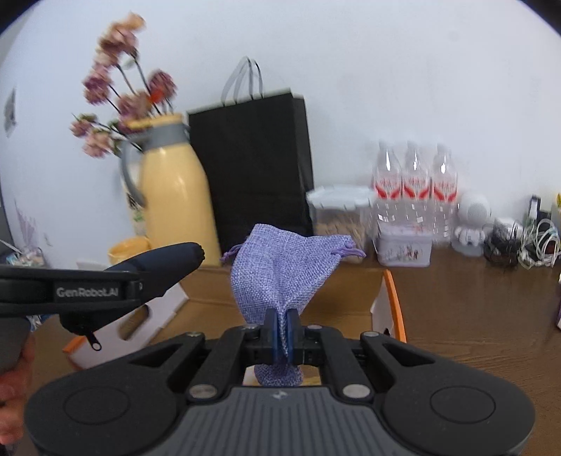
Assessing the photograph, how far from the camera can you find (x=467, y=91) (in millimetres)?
369

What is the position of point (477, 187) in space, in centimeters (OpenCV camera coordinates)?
(43.8, -14.7, 45.0)

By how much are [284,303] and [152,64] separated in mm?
790

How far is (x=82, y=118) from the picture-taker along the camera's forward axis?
1.534ft

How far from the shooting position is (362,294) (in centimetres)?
32.5

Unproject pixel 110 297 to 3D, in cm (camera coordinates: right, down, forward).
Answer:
(-8.6, 2.2, 11.0)

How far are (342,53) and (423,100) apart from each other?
19.8 centimetres

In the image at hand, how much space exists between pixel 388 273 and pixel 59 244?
5.169ft

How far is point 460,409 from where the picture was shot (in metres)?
0.041

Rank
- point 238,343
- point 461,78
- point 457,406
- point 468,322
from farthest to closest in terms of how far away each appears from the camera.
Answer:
1. point 461,78
2. point 468,322
3. point 238,343
4. point 457,406

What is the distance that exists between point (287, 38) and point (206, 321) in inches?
23.40

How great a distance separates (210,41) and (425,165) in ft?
1.933

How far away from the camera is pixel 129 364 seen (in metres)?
0.061

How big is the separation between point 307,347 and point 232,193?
0.476m

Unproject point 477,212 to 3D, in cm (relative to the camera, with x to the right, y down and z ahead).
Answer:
(40.2, -8.5, 42.1)

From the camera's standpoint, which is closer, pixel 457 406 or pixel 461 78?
pixel 457 406

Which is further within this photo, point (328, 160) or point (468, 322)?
point (328, 160)

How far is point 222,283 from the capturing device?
37.2 cm

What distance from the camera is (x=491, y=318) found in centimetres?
27.8

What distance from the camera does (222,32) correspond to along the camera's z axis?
0.459 m

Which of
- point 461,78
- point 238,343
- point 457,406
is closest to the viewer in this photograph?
point 457,406

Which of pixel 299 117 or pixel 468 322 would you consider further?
pixel 299 117

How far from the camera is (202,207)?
1.485 ft
